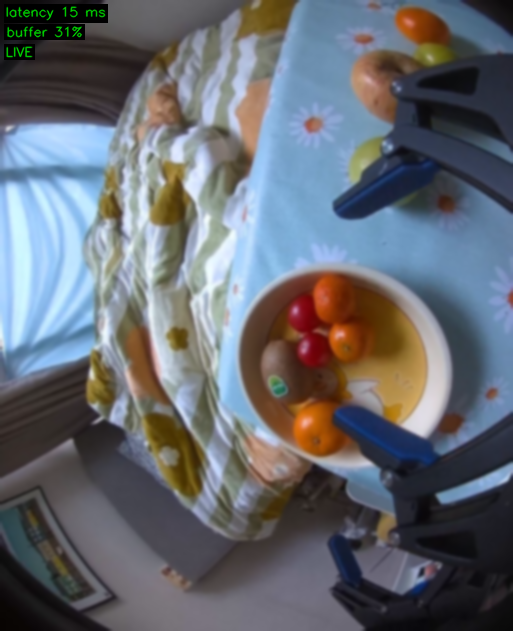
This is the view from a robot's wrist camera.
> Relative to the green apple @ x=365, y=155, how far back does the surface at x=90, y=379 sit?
The gap is 651 mm.
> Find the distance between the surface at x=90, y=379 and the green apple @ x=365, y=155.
Around 1103 mm, point to point.
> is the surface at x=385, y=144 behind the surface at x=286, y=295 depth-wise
no
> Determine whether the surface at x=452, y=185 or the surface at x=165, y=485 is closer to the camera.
the surface at x=452, y=185
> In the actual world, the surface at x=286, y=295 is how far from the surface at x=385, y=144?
156 mm
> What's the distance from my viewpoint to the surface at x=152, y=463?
891 mm from the camera.
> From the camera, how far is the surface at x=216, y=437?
I'd estimate 646 mm.
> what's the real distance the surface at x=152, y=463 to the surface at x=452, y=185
It's about 1314 mm.
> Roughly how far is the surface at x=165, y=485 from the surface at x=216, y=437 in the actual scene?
That's roughly 598 mm.
